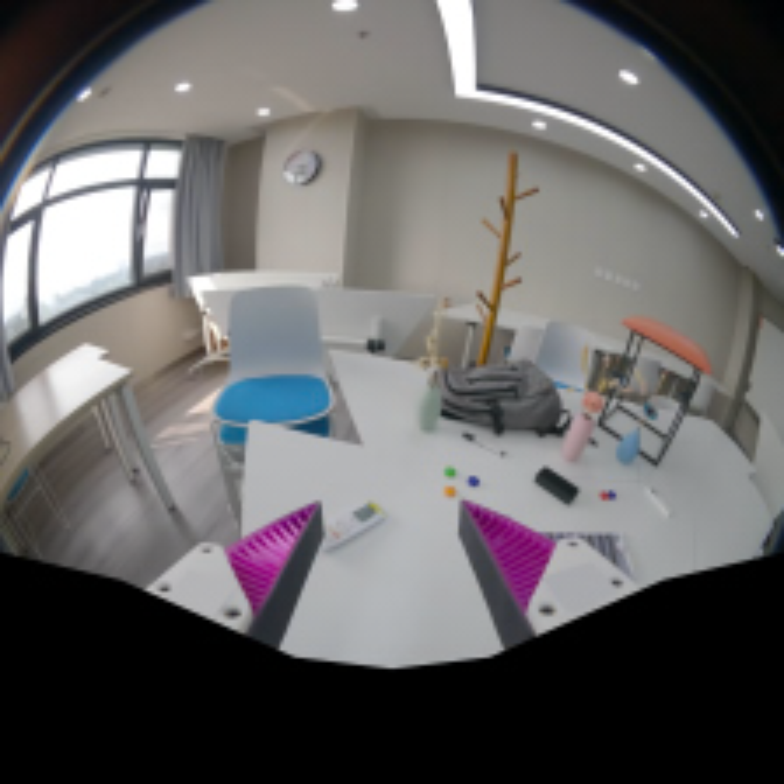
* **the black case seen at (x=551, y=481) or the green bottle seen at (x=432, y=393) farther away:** green bottle
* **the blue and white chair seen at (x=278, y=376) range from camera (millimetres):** 1259
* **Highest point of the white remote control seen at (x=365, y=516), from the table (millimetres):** 23
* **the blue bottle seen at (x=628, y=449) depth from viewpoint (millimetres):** 797
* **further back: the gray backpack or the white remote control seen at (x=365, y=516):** gray backpack
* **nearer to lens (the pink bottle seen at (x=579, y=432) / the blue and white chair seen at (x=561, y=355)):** pink bottle
